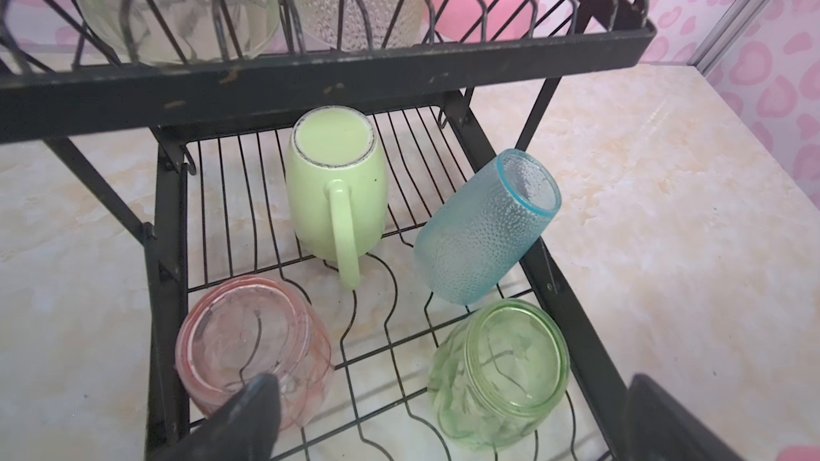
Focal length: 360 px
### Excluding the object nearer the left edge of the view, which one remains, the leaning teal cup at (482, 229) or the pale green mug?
the leaning teal cup

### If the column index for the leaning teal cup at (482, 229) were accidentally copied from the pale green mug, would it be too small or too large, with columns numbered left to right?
too small

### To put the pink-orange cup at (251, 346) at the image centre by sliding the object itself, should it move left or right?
right

